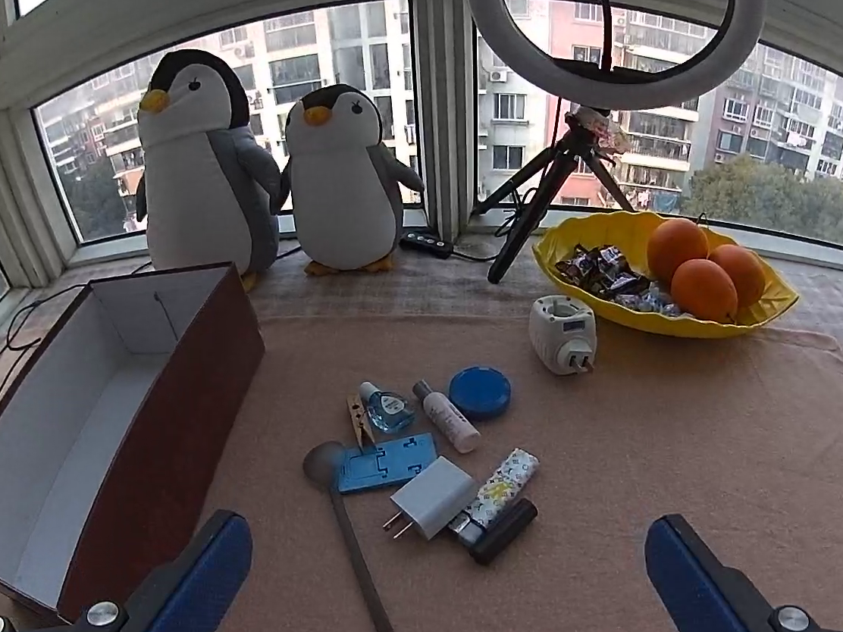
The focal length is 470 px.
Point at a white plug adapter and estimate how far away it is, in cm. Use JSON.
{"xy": [562, 326], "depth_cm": 37.4}
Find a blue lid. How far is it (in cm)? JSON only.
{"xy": [479, 392], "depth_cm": 37.4}
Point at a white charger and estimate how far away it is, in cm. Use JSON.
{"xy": [432, 498], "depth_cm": 29.4}
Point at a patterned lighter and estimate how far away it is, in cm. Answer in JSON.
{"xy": [505, 482], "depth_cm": 31.7}
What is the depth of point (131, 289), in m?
0.379
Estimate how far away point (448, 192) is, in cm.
52.3
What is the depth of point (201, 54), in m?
0.374
